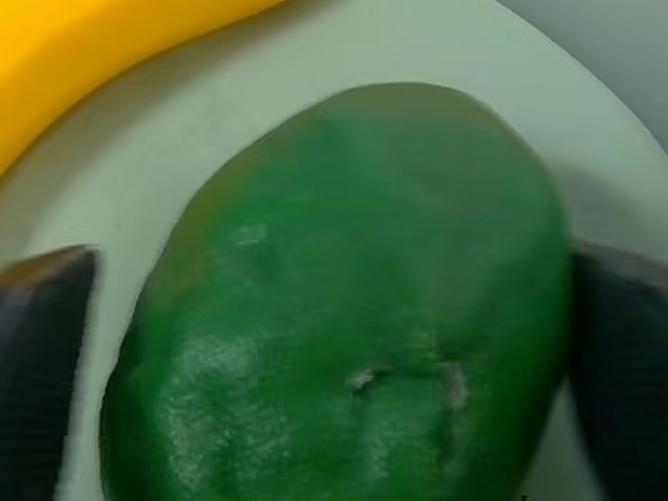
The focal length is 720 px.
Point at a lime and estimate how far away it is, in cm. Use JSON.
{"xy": [358, 363], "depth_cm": 7.4}
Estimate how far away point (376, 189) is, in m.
0.08
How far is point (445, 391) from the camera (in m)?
0.07
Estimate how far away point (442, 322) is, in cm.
7.6
